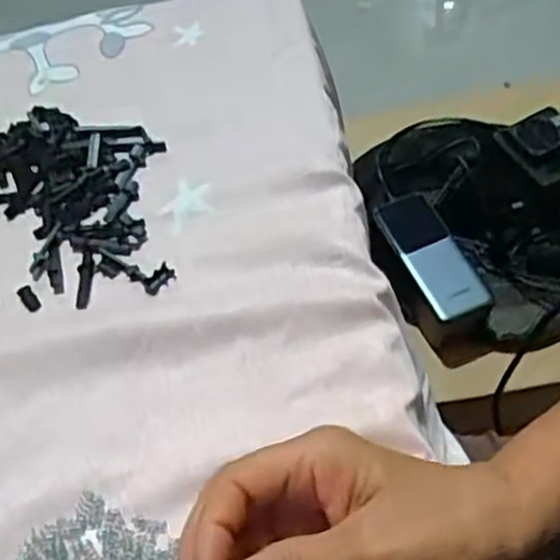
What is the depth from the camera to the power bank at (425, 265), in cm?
67.0
